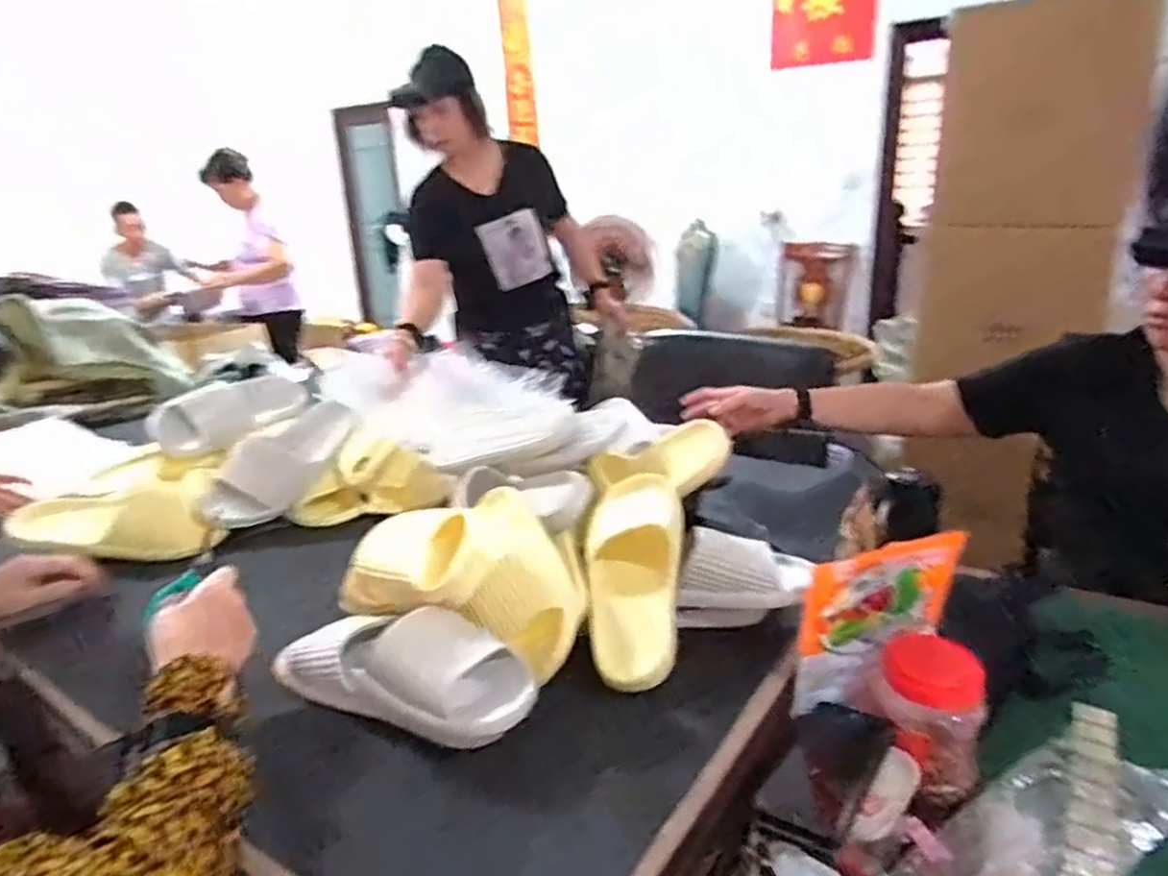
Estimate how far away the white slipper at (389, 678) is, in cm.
64.9
